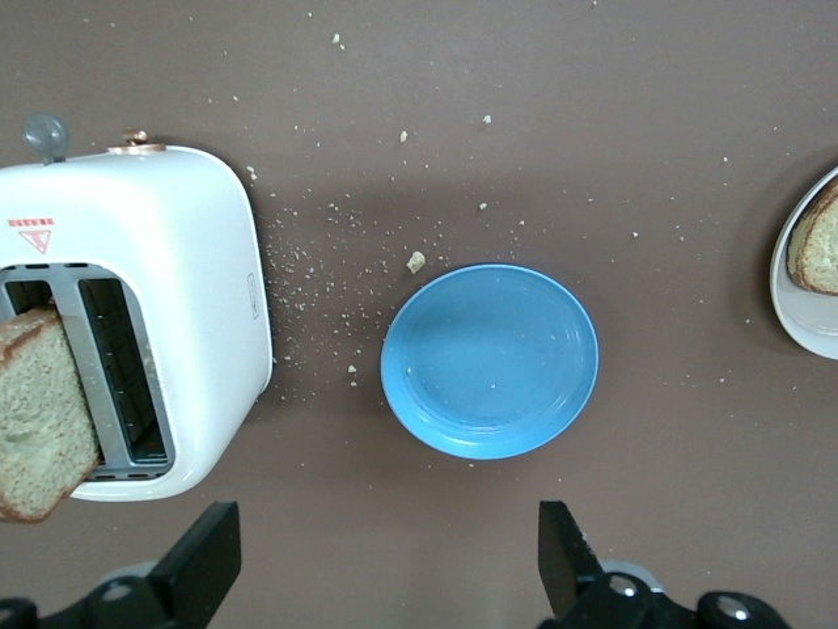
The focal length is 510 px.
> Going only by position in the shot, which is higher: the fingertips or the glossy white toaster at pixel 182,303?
the glossy white toaster at pixel 182,303
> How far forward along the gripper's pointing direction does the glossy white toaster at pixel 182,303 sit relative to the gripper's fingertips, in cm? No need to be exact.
14
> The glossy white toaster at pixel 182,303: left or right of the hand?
left
